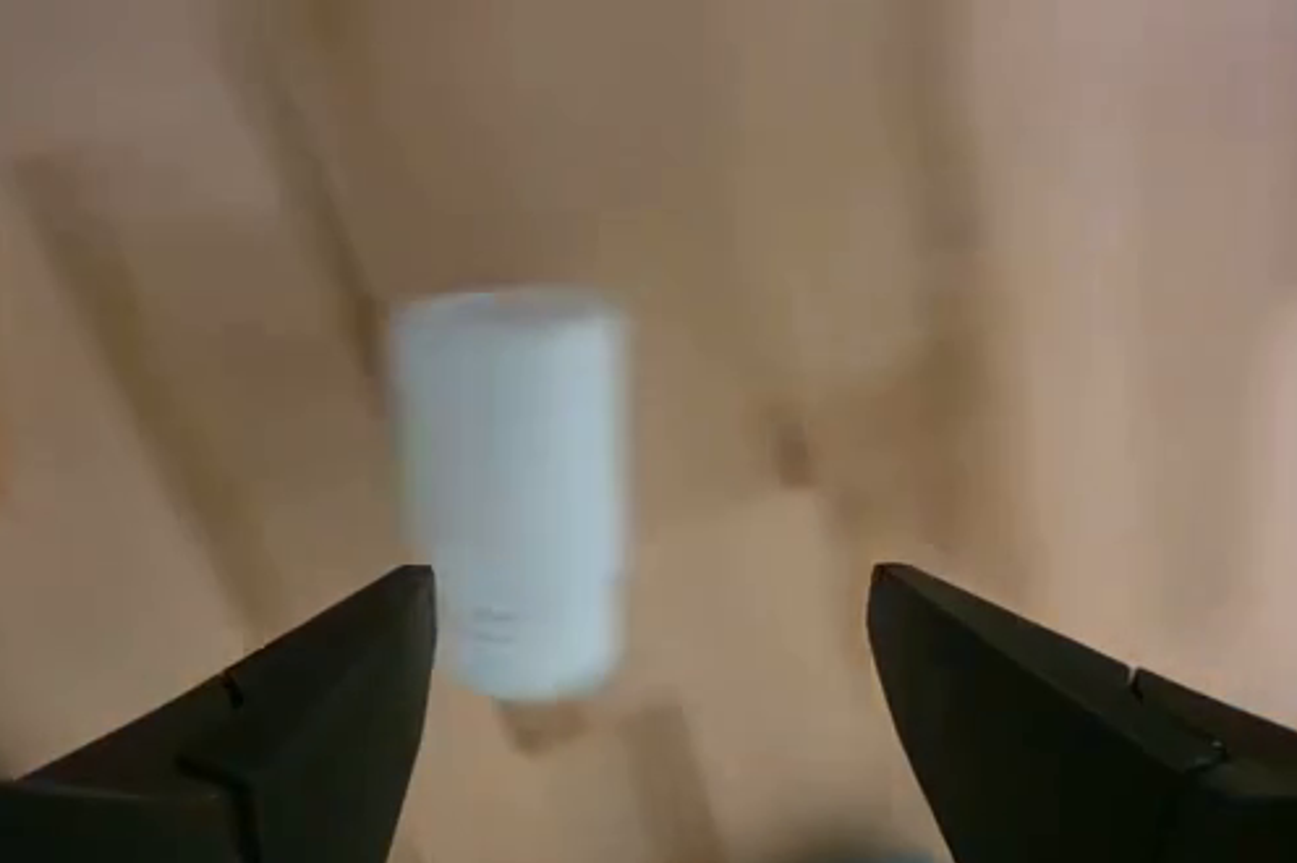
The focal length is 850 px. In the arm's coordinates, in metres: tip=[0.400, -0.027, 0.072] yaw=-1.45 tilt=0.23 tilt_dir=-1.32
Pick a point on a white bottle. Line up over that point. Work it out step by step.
White bottle: at (508, 356)
Where the gripper would land: (586, 480)
Error right in the picture: about -0.015 m
Error up in the picture: about 0.024 m
Picture right, in the arm's axes = (cos(yaw), sin(yaw)) = (cos(-1.45), sin(-1.45)) = (0.121, -0.993)
Picture up, in the arm's axes = (-sin(yaw), cos(yaw)) = (0.993, 0.121)
Move = error right * picture right + error up * picture up = -0.015 * (0.121, -0.993) + 0.024 * (0.993, 0.121) = (0.022, 0.018) m
Goal = tip + move = (0.400, -0.027) + (0.022, 0.018) = (0.422, -0.009) m
Length of the move = sqrt(0.022^2 + 0.018^2) = 0.028 m
Lined up to begin with (within 0.02 m)? 0.028 >= 0.02, so no
